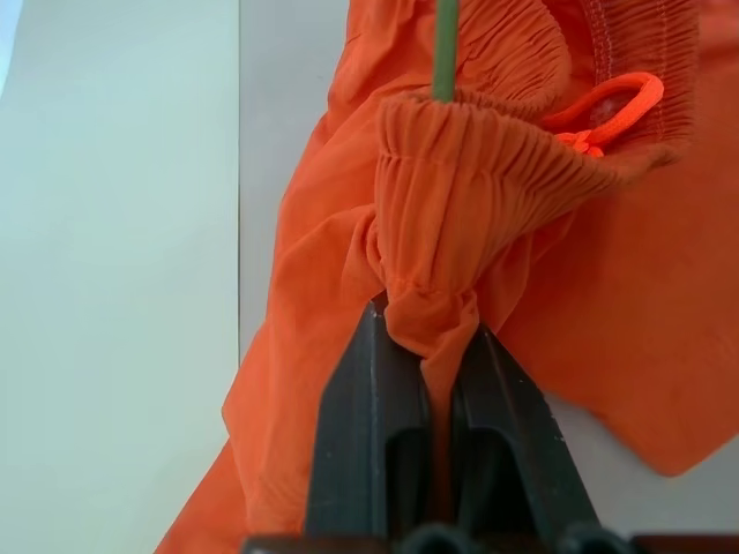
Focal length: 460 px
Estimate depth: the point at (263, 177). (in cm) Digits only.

32.5

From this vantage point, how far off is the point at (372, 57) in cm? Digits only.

14.1

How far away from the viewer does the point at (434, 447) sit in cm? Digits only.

6.6

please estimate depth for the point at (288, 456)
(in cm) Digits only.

8.9

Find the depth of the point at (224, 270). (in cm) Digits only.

31.1

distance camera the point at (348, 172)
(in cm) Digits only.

13.4

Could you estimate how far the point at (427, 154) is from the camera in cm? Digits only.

6.1

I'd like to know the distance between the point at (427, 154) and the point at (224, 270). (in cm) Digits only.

27.2

